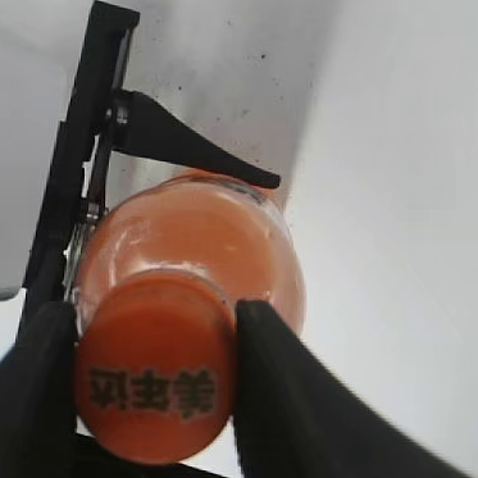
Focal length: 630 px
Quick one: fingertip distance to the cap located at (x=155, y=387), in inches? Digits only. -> 0.3
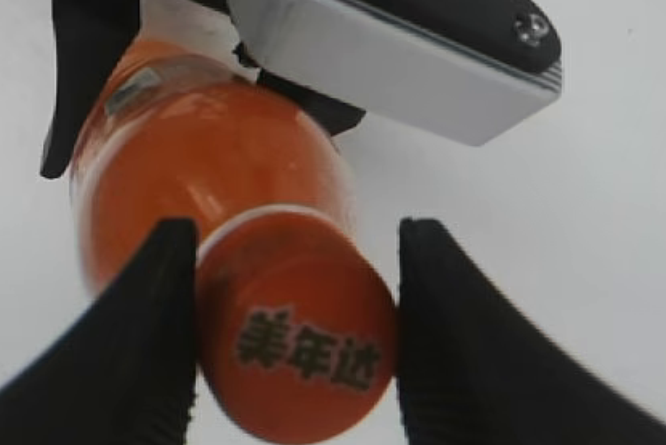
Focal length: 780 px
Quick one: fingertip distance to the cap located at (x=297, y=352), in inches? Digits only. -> 0.4
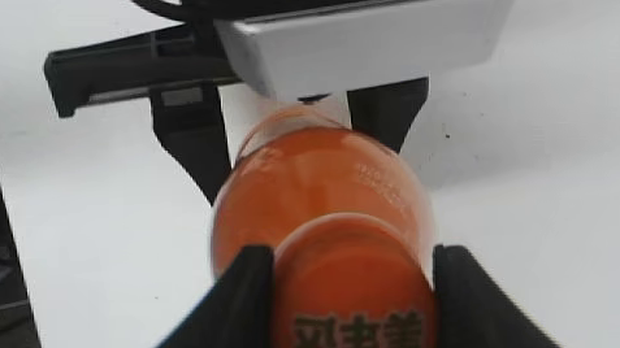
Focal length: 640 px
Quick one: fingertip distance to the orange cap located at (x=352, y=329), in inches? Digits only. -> 0.4
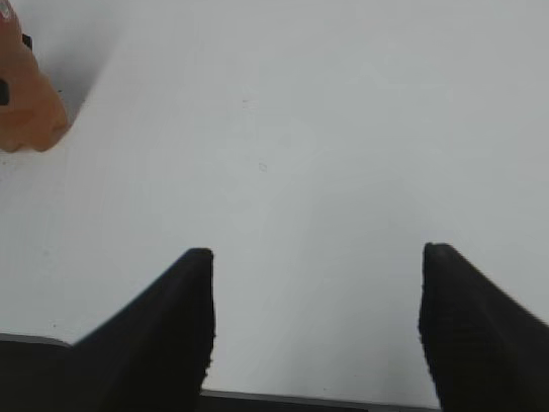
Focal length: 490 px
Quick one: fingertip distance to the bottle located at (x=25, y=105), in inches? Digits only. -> 14.2
